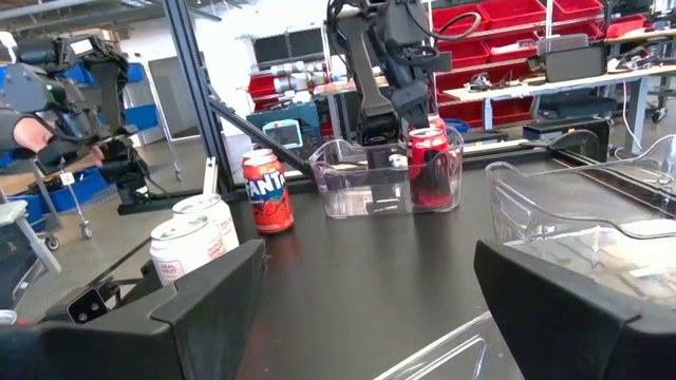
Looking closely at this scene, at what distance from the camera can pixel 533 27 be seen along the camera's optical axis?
124.44 inches

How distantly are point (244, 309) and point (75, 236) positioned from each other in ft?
12.380

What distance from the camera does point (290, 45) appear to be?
10.543ft

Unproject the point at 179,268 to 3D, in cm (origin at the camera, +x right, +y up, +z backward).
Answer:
(-14.8, -7.0, -31.3)

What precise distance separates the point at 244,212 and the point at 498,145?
597mm

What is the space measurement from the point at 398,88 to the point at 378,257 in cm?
28.7

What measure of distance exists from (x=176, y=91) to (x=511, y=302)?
436.2 cm

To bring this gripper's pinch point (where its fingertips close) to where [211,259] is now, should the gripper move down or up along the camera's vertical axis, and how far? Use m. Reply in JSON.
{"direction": "down", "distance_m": 0.046}

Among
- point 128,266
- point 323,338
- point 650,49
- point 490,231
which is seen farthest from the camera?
point 650,49

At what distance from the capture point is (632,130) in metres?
2.720

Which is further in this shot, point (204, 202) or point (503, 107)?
point (503, 107)

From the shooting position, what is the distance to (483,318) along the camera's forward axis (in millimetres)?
323

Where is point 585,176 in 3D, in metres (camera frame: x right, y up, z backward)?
(0.429, 0.028, -0.594)

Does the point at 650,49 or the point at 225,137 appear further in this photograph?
the point at 650,49

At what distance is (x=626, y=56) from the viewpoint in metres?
2.610

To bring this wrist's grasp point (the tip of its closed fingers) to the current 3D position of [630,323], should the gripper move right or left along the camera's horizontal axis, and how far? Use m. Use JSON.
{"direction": "right", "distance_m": 0.039}

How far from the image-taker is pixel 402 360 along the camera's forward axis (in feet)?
0.956

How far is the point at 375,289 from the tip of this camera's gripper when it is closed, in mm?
298

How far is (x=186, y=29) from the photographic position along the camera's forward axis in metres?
0.668

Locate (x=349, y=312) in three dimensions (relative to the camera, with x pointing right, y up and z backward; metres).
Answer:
(0.009, -0.127, -0.360)

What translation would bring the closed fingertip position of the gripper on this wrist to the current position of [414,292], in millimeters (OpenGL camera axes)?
(71, -91, -265)

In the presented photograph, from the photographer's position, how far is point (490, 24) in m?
3.218

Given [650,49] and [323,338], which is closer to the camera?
[323,338]

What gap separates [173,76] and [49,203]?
1.810m

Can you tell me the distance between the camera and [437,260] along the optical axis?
42.8 cm

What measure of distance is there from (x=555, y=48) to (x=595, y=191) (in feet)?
8.359

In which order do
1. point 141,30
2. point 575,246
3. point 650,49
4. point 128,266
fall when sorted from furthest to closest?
1. point 141,30
2. point 650,49
3. point 128,266
4. point 575,246
